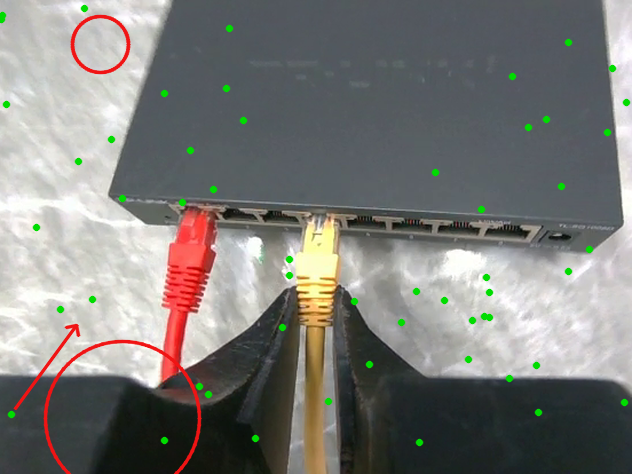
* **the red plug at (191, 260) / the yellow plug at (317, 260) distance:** 4.5 cm.
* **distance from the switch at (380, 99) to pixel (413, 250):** 6.1 cm.
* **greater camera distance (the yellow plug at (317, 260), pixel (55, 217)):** Pixel (55, 217).
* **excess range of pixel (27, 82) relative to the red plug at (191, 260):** 7.3 cm.
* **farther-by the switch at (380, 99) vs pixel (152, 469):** 11.8 cm.
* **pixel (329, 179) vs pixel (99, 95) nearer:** Pixel (329, 179).
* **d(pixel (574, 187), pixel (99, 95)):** 20.7 cm.
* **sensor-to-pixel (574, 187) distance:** 13.6 cm.
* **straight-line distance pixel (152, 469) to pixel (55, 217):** 21.2 cm.
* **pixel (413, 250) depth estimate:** 18.1 cm.
